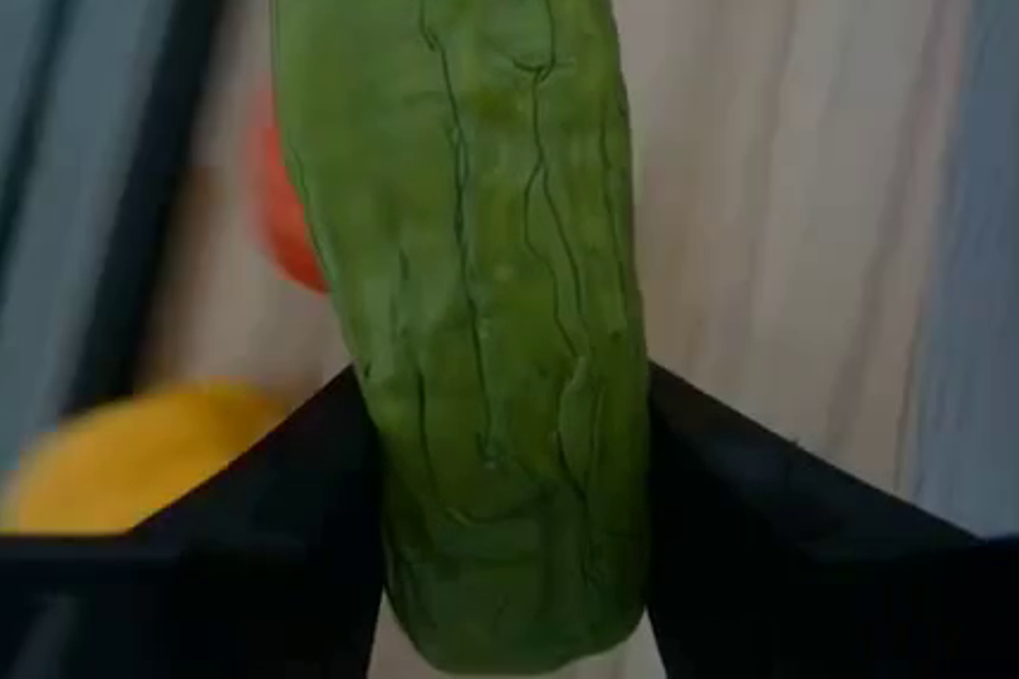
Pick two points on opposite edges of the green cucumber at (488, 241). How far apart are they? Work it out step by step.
Actual size ≈ 3.7 cm
Opposite edges: (317, 255), (630, 230)
Size in the image = √((630 - 317)² + (255 - 230)²) = 314 px
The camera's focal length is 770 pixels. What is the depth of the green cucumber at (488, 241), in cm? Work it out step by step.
Distance = focal length · actual size / size in the image = 770 · 3.7 / 314 = 9.1 cm
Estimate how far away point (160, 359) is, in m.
0.277
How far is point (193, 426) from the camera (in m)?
0.217
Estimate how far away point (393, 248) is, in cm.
8.9
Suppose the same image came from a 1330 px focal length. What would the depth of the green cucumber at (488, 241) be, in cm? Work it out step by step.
Distance = focal length · actual size / size in the image = 1330 · 3.7 / 314 = 15.7 cm
